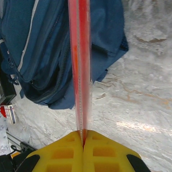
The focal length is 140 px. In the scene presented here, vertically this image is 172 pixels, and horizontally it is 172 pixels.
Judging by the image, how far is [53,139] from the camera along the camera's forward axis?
0.405 metres

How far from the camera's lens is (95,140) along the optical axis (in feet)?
0.257

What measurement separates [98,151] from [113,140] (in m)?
0.197

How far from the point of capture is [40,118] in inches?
17.06

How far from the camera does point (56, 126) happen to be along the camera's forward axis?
0.381 meters

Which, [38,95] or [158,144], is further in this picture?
[38,95]

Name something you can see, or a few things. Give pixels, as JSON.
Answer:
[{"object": "thin red packet", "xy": [79, 64]}]

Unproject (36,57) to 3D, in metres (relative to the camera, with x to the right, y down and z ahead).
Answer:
(-0.087, -0.050, 0.241)

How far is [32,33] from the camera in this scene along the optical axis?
8.98 inches

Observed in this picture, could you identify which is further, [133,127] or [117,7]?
[133,127]

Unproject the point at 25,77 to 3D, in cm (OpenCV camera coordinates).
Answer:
(-12.6, -1.8, 28.9)

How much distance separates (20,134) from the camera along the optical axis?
597 mm

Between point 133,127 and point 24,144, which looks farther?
point 24,144

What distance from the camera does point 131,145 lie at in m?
0.229

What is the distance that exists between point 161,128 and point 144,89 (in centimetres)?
5.7

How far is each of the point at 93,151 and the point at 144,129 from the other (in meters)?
0.167

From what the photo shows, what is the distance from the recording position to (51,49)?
0.222 meters

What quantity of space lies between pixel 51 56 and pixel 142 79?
146 mm
